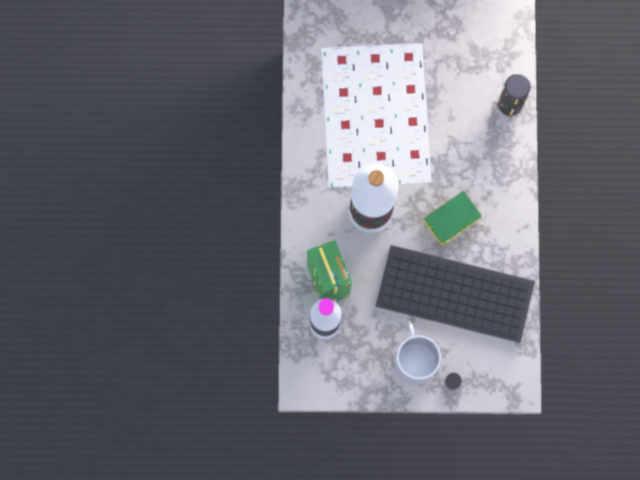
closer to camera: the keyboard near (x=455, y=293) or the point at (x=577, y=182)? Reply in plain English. Between the keyboard near (x=455, y=293) and the point at (x=577, y=182), the one more in the foreground is the keyboard near (x=455, y=293).
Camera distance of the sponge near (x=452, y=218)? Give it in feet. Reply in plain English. The camera's distance to the sponge near (x=452, y=218) comes out to 11.6 feet.
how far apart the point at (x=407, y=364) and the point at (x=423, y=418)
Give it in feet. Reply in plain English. Going straight from the point at (x=407, y=364) to the point at (x=423, y=418) covers 2.7 feet.
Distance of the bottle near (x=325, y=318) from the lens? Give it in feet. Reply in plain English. The bottle near (x=325, y=318) lies at roughly 10.9 feet from the camera.
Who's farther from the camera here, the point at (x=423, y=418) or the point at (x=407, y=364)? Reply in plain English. When the point at (x=423, y=418) and the point at (x=407, y=364) are compared by camera distance, the farther is the point at (x=423, y=418).
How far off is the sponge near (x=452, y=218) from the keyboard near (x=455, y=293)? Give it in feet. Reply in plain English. Going straight from the keyboard near (x=455, y=293) to the sponge near (x=452, y=218) covers 0.5 feet.
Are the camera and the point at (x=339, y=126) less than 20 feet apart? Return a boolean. true
